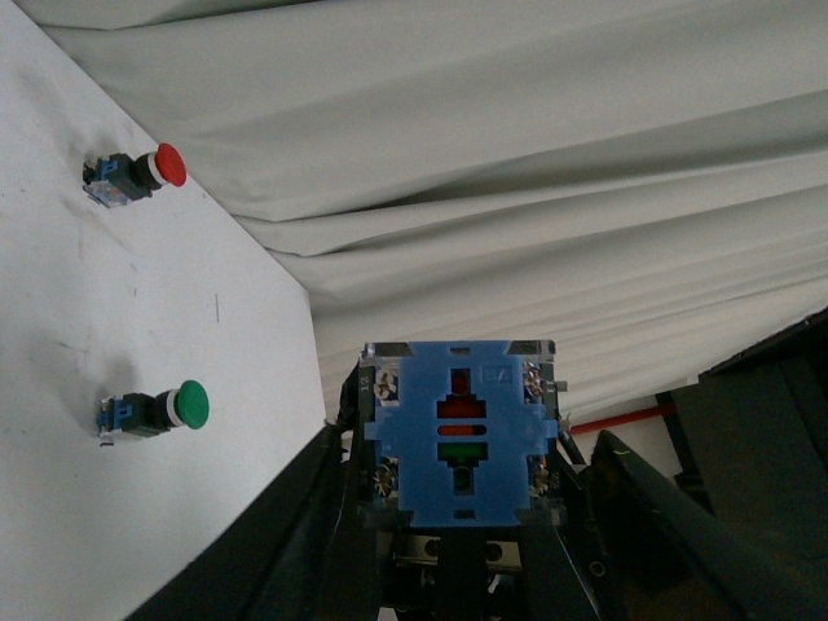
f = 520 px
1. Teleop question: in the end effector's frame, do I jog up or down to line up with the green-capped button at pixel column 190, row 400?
You'd move down.
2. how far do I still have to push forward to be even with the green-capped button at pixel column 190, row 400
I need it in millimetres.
Still 229 millimetres.
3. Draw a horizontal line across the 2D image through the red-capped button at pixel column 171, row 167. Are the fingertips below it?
Yes.
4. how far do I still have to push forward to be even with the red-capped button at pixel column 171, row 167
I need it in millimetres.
Still 372 millimetres.
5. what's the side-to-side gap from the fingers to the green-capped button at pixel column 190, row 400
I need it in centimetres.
My estimate is 17.9 centimetres to the left.
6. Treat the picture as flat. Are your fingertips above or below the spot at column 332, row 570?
The fingertips appear above the spot at column 332, row 570 in the picture.
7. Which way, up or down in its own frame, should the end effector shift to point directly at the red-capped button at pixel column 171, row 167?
You'd move down.
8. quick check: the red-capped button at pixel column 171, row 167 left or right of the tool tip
Left, I think.
